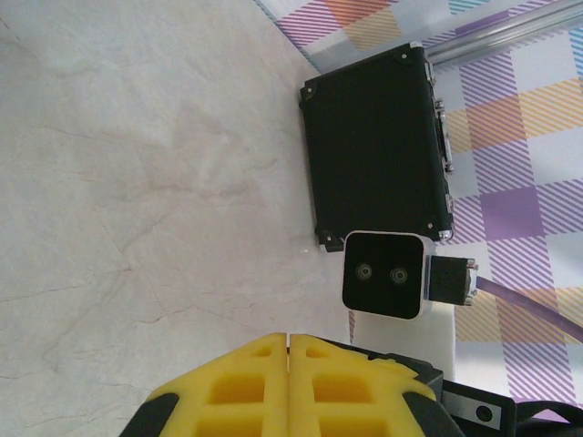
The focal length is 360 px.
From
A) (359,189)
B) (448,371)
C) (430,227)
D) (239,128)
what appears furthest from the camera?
(359,189)

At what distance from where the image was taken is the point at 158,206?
0.342 meters

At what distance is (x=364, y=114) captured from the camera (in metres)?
0.556

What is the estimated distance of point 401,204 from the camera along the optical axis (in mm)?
528

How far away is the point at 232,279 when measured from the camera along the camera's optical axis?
0.419 metres

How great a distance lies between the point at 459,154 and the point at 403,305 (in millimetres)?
607

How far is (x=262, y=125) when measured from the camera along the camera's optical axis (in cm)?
52.2

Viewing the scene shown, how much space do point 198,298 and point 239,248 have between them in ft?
0.291

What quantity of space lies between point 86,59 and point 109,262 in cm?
17.2

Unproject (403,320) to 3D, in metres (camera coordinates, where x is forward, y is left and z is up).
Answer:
(0.187, -0.061, -0.053)

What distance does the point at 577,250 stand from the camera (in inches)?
22.66

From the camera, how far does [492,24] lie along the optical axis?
0.657m

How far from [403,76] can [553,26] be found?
0.338 meters

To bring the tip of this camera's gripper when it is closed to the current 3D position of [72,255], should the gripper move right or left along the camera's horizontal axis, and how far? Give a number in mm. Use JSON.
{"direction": "left", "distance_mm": 162}

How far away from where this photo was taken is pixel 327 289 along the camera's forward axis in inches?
24.65

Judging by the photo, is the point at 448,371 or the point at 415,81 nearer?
the point at 448,371

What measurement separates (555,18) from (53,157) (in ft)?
2.584

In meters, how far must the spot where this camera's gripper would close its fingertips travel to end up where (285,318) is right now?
0.421

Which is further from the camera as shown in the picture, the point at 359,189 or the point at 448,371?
the point at 359,189

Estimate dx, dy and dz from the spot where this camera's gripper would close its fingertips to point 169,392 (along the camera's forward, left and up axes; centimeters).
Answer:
(-3.0, 2.1, 0.4)

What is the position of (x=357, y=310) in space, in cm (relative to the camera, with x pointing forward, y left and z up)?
(20.1, -4.0, -5.1)

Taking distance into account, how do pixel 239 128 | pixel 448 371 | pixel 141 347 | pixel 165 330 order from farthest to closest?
pixel 239 128 → pixel 165 330 → pixel 141 347 → pixel 448 371

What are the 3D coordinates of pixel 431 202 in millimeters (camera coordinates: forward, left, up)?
(505, -205, 24)

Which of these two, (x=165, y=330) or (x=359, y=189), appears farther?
(x=359, y=189)

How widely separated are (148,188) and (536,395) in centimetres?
66.7

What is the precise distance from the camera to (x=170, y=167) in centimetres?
36.1

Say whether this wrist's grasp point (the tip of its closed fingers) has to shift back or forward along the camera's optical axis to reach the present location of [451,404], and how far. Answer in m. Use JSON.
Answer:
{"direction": "forward", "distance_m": 0.060}
